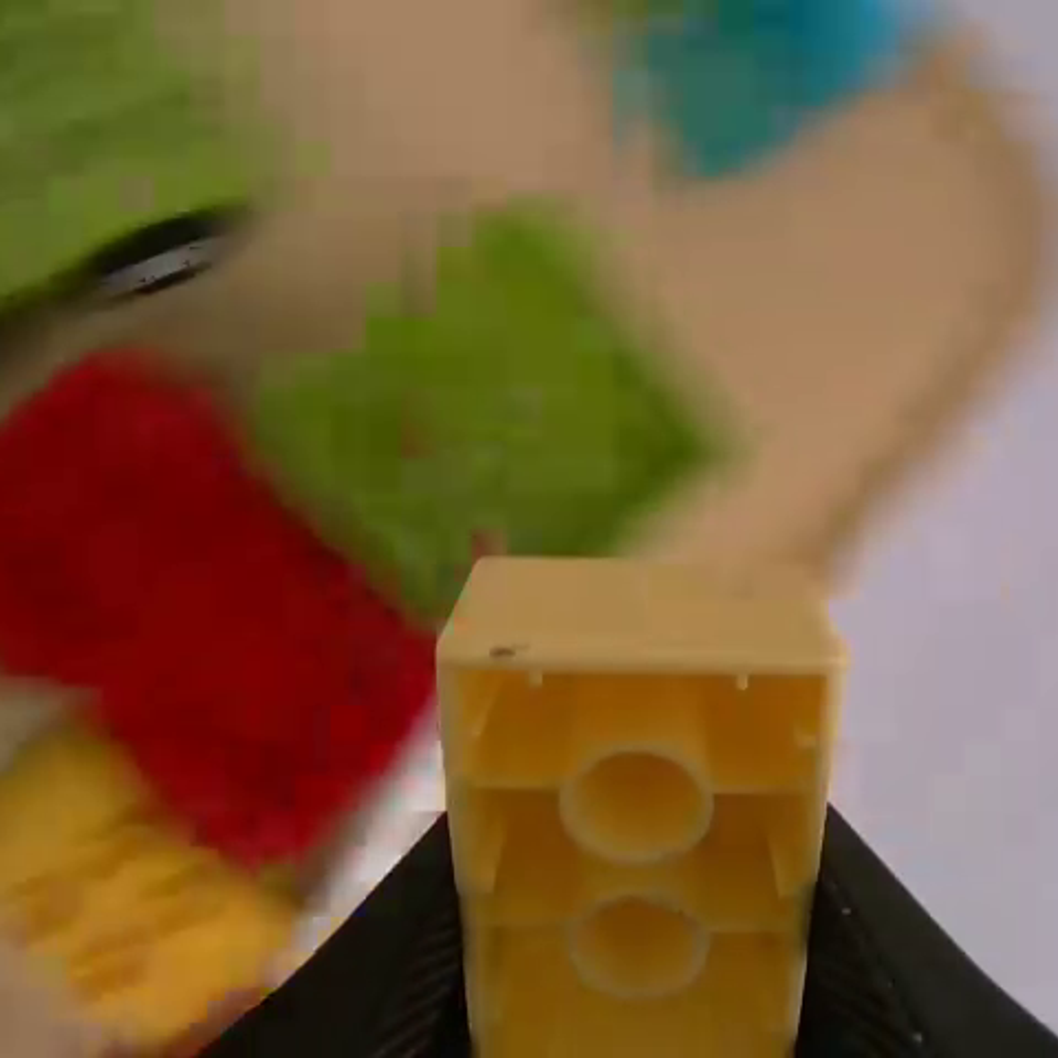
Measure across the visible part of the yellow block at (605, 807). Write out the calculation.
Real span ≈ 3.1 cm
Opposite edges: (448, 807), (823, 807)
Span in pixels = 823 − 448 = 375 px
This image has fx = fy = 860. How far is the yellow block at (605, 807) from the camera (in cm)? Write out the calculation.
Distance = focal length × real span / span in pixels = 860 × 3.1 / 375 = 7.1 cm
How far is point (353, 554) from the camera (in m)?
0.16
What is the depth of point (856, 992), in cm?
6.4
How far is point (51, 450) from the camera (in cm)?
14.9
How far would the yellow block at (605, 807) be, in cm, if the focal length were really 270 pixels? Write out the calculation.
Distance = focal length × real span / span in pixels = 270 × 3.1 / 375 = 2.2 cm
